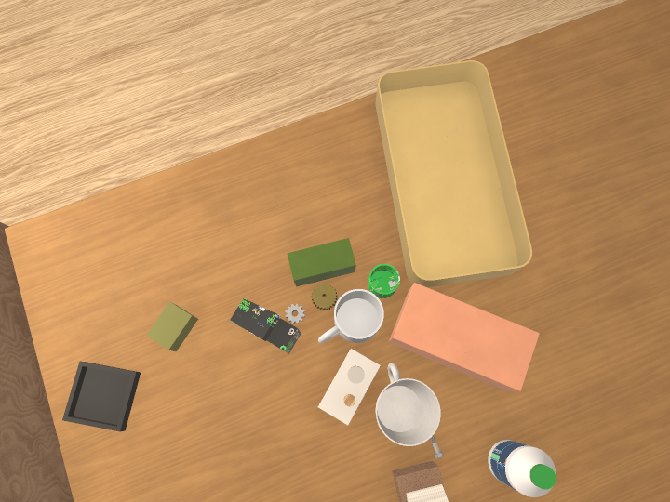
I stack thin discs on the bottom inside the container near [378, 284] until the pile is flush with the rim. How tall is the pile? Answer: Approx. 4.0 centimeters
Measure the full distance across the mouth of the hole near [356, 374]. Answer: Approx. 2.7 centimeters
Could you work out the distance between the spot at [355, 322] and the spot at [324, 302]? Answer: Approx. 6.3 centimeters
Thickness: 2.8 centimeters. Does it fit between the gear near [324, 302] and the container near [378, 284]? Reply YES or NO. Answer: YES
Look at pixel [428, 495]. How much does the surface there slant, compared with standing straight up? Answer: Approx. 47 deg
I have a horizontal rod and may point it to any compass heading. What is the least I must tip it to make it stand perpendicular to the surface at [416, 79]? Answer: Approx. 0 deg
